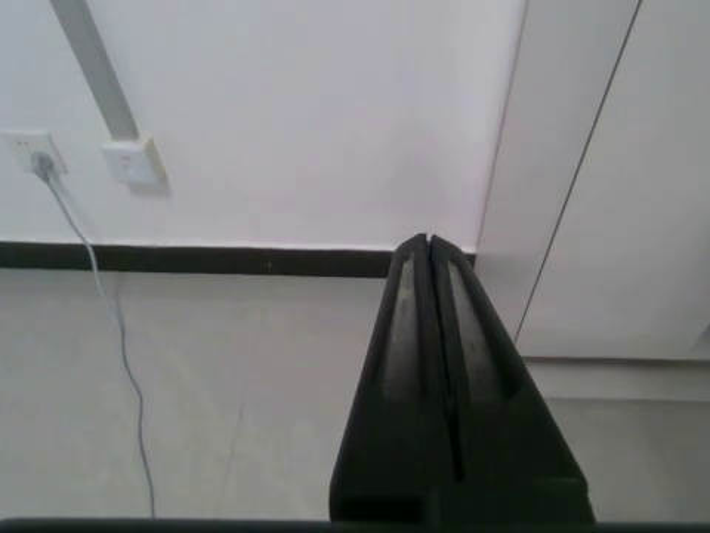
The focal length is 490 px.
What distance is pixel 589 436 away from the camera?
62.3 centimetres

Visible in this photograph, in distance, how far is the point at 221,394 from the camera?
0.675m

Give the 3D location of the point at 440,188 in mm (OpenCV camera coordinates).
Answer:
(118, -108, 669)

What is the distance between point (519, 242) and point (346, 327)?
0.313m

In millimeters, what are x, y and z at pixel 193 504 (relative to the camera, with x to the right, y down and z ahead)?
(-194, 286, 586)

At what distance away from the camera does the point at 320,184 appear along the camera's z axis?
2.213ft

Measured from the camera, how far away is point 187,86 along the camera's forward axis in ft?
1.920

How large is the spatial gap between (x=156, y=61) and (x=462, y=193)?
1.350 ft

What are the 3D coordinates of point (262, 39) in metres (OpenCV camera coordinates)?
(-0.101, -0.250, 0.541)

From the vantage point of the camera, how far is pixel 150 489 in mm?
599

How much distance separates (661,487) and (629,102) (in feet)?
1.671

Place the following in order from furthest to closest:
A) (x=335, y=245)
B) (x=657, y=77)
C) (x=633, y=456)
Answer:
1. (x=335, y=245)
2. (x=633, y=456)
3. (x=657, y=77)

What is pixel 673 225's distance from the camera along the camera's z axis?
40.4 centimetres

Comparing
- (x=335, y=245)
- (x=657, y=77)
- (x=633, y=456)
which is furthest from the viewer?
(x=335, y=245)

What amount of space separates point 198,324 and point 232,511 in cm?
27.9

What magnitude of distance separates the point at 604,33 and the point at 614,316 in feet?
0.989

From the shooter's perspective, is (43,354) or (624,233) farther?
(43,354)

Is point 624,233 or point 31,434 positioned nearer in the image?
point 624,233

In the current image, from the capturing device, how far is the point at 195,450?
62.7 cm

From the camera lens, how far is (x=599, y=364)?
0.659 m

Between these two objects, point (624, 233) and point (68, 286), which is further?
point (68, 286)

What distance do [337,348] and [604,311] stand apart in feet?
1.218

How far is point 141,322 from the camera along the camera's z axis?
0.750 metres
